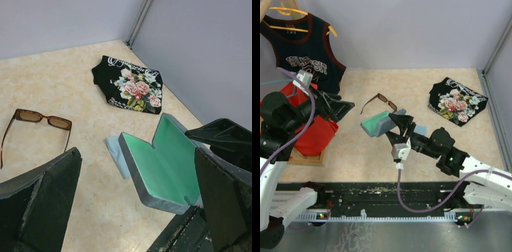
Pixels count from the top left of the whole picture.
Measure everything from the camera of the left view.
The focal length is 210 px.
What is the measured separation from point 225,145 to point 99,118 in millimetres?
464

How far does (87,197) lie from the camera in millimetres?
520

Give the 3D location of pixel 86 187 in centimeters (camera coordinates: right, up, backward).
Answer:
(-10.2, -15.8, -53.5)

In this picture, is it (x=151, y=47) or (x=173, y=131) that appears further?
(x=151, y=47)

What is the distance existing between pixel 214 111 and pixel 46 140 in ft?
2.211

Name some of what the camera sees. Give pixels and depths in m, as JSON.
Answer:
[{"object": "case", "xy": [160, 157], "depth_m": 0.337}, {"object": "light blue cloth", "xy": [114, 149], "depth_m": 0.626}, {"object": "sunglasses", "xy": [59, 123], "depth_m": 0.583}]

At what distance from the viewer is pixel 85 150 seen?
592 mm

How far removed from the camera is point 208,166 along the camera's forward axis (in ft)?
0.381

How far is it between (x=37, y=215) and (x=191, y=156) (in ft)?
0.721

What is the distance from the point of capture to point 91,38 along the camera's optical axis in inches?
33.74

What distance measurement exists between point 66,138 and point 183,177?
0.402m

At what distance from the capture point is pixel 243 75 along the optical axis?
73.1 centimetres

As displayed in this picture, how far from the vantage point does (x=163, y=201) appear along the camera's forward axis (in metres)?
0.230

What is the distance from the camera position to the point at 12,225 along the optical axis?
2.80 inches

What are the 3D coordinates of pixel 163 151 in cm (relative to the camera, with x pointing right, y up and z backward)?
(6.2, -4.3, -34.0)

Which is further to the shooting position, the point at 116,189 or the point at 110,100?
the point at 110,100

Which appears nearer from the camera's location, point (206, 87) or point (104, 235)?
point (104, 235)

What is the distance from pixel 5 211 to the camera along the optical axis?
6.7 cm
